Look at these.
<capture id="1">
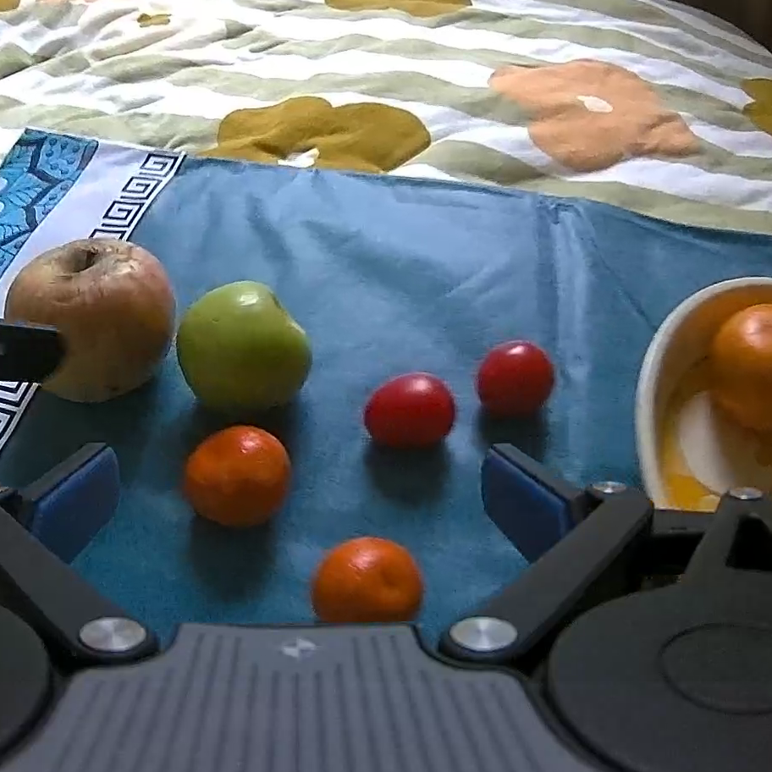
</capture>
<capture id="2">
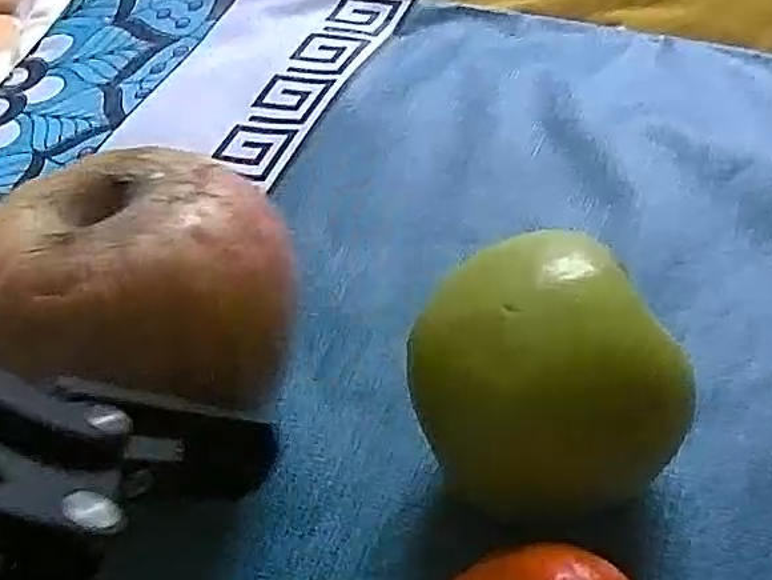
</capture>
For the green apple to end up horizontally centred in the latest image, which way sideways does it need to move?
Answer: left
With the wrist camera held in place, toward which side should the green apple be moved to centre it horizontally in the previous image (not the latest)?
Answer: right
